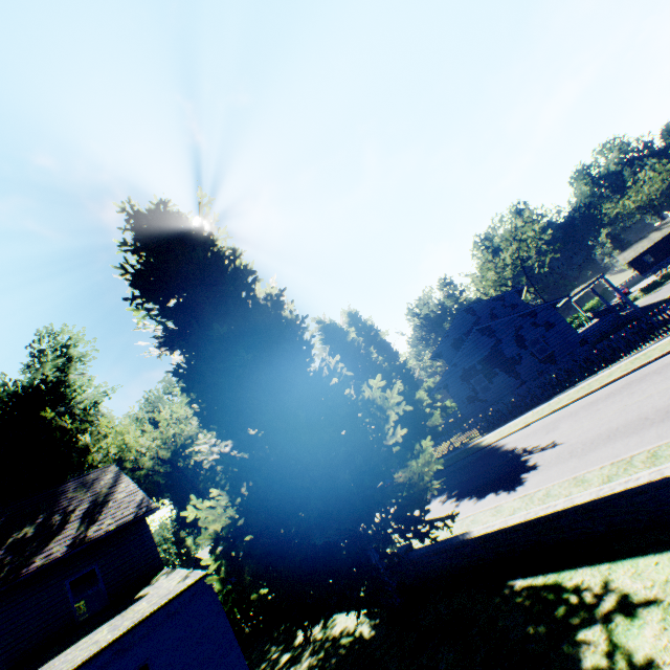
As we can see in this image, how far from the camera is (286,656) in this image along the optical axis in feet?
34.9

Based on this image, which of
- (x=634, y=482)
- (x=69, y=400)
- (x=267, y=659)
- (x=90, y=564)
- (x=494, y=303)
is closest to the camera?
(x=634, y=482)

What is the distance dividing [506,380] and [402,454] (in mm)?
21803

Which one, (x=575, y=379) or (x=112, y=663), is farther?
(x=575, y=379)

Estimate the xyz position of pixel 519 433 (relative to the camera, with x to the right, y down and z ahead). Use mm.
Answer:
(9678, 5182, 17547)

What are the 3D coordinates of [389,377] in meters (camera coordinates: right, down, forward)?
(4.73, 3.65, 28.81)

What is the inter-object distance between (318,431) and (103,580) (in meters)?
11.8

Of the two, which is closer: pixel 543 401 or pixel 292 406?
pixel 292 406

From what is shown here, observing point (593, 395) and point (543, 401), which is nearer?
point (593, 395)

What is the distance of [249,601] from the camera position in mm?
15320

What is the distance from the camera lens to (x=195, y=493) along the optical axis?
5128cm

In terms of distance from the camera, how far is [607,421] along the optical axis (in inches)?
446

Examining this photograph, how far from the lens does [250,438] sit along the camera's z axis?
32.1 feet

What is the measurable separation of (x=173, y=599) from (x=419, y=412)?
67.7ft

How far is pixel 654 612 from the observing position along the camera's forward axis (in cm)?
436

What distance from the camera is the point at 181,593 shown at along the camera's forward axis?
10266 millimetres

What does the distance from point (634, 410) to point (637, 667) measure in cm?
917

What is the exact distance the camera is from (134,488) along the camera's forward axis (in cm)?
1703

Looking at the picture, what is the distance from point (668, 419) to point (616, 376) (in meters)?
7.66

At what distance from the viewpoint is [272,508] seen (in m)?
7.45

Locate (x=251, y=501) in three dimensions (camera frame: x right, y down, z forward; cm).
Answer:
(-182, 365, 732)

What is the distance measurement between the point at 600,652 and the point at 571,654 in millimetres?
402

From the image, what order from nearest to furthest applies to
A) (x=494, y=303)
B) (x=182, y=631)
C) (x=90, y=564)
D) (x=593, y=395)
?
(x=182, y=631), (x=90, y=564), (x=593, y=395), (x=494, y=303)
